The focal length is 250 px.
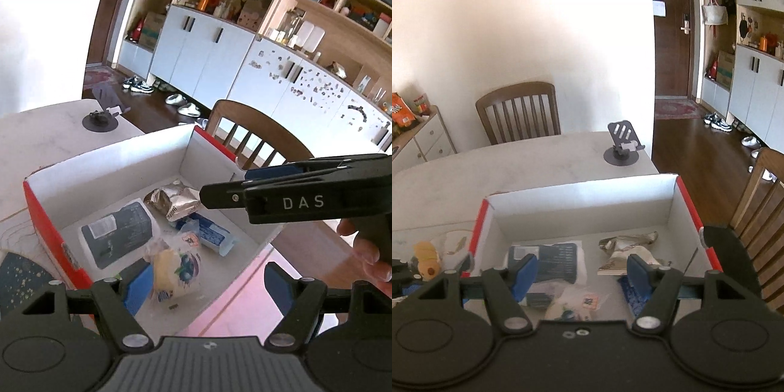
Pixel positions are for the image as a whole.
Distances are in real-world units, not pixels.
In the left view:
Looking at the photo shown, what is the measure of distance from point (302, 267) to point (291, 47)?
1.685 metres

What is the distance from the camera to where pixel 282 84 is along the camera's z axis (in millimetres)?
1655

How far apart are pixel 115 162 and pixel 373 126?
5.653 ft

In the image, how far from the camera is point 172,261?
0.875 feet

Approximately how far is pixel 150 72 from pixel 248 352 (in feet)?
9.179

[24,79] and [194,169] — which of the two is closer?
[194,169]

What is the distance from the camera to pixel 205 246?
1.196 feet

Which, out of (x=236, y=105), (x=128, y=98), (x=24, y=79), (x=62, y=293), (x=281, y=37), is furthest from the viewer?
(x=128, y=98)

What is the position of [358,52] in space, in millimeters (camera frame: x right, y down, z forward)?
(1238, -1141, 1392)

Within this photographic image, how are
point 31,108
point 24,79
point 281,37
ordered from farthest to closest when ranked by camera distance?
point 281,37, point 31,108, point 24,79

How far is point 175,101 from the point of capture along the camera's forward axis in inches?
92.89

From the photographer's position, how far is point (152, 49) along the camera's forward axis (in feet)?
7.546

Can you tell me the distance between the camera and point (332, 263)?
5.099ft

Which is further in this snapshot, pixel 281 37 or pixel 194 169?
pixel 281 37

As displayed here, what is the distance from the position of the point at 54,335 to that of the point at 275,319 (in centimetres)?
33.3

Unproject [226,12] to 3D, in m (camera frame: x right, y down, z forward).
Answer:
(0.263, -1.785, 1.927)

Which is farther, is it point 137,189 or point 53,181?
point 137,189

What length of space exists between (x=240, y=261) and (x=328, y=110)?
1.605 meters

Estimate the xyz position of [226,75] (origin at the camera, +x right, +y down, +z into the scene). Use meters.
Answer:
(0.245, -1.020, 1.919)

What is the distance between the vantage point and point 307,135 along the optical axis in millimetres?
1691

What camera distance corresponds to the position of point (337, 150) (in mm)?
1582

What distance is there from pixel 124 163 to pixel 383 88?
2001mm

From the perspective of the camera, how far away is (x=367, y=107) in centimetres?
132.1
